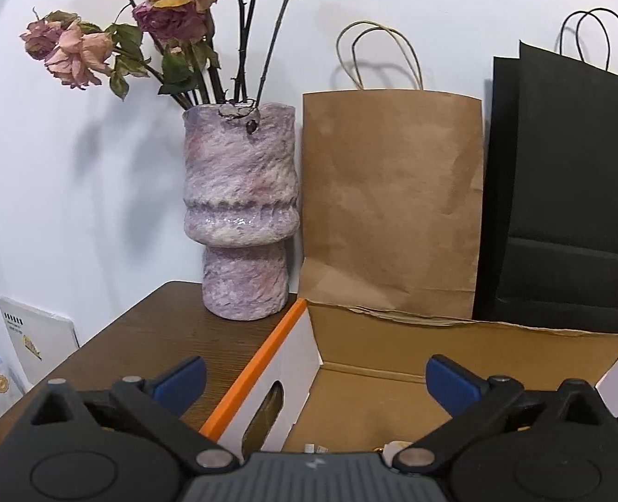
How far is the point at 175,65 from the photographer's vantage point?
1.031ft

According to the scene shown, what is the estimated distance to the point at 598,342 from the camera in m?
0.222

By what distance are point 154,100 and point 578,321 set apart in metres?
0.641

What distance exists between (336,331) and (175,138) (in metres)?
0.370

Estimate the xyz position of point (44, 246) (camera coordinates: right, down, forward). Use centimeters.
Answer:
(-59.0, -2.1, 60.6)

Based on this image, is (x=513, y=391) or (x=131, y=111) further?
(x=131, y=111)

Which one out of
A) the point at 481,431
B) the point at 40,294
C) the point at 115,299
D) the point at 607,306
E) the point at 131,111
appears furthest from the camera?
the point at 40,294

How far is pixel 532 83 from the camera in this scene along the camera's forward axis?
25.2cm

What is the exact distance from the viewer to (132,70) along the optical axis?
0.972 ft

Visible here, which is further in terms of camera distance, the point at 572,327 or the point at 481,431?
the point at 572,327

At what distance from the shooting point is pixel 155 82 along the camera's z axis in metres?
0.450

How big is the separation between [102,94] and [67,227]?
27.3cm

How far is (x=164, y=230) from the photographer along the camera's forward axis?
517mm

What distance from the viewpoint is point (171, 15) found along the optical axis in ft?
0.728

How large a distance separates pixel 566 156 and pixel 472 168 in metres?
0.108

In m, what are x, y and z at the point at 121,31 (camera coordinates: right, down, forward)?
(-0.219, -0.260, 0.299)

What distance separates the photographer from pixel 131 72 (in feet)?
0.960

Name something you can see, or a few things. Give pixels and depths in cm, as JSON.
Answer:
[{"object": "brown table", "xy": [170, 329], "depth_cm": 36.9}, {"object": "white booklet", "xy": [36, 339], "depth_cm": 71.1}]
